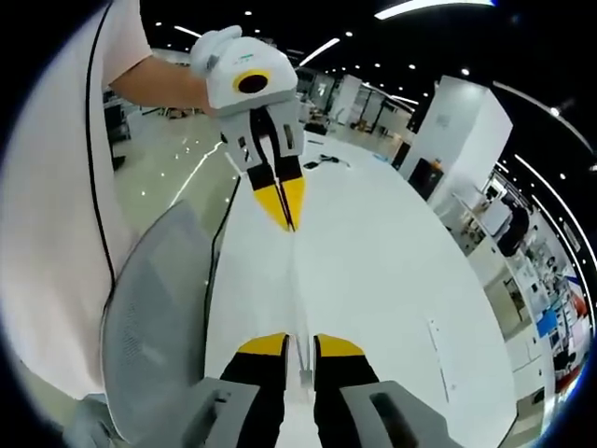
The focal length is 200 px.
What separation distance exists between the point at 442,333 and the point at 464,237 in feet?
8.237

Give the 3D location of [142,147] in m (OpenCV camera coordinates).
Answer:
(-3.147, -1.855, 2.694)

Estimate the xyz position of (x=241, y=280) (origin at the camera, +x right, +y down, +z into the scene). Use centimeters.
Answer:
(-12.8, 8.9, 41.7)

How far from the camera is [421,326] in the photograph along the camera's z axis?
0.446 metres

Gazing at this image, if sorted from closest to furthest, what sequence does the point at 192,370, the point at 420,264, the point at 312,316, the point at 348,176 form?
1. the point at 192,370
2. the point at 312,316
3. the point at 420,264
4. the point at 348,176

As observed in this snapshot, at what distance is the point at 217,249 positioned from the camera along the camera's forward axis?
0.467 metres

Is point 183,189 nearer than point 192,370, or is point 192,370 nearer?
point 192,370

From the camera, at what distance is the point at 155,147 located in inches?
110.13

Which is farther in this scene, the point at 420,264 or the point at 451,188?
the point at 451,188

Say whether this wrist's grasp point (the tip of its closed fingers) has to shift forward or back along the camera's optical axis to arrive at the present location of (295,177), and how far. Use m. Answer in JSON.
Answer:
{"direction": "forward", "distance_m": 0.050}

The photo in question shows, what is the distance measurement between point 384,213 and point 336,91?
5.982m

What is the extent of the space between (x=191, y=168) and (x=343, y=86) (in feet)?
16.738

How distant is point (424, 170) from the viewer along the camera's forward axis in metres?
2.189

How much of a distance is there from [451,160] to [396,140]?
11.845 ft

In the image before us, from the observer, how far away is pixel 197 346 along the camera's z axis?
29.3 centimetres

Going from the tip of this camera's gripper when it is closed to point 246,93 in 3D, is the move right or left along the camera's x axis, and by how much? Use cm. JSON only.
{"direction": "left", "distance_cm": 4.9}

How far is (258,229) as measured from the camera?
0.543m

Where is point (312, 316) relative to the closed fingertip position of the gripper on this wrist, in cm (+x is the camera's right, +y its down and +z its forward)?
(1.6, 10.9, 27.3)

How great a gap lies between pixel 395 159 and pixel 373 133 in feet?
9.754

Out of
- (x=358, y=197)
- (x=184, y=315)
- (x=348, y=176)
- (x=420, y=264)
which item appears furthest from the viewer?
(x=348, y=176)

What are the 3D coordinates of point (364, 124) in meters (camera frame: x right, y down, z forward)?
(2.074, -3.690, 5.269)

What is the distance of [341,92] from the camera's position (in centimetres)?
473.5

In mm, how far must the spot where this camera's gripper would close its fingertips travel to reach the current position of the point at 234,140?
158

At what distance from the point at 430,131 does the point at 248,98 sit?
3403 millimetres

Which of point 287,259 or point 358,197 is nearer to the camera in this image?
point 287,259

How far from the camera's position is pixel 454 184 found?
200.9cm

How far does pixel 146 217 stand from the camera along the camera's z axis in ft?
5.680
